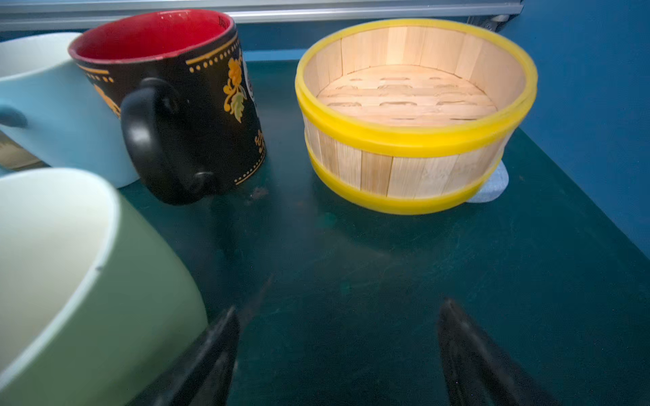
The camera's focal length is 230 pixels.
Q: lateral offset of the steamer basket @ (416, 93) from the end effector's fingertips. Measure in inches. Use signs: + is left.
-3.2
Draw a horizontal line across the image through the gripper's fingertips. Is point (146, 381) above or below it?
below
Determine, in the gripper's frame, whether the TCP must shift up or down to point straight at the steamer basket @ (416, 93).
up
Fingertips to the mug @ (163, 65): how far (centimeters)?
16.0
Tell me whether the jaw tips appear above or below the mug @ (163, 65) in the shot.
below
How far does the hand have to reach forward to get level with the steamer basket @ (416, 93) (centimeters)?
16.4
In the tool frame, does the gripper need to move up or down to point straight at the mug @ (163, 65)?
up
